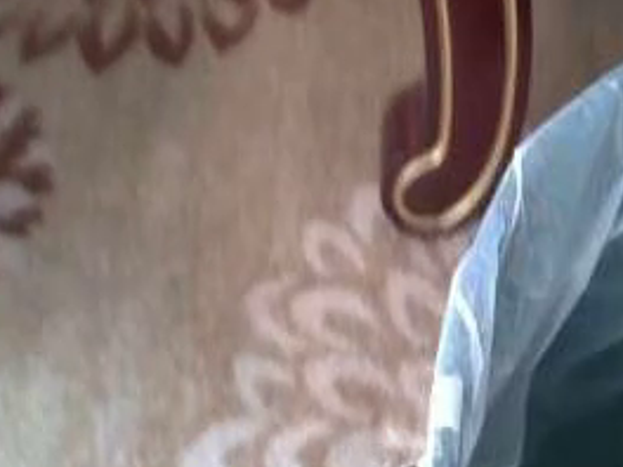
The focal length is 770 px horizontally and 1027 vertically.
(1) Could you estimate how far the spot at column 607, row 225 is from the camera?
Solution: I'd say 216 mm.
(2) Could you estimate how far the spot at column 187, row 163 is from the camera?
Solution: I'd say 678 mm.
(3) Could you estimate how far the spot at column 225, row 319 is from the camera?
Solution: I'd say 589 mm.
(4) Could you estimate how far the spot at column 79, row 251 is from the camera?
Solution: I'd say 635 mm.
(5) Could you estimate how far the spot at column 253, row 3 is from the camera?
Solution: I'd say 788 mm.
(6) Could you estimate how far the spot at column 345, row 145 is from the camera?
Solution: I'd say 677 mm.
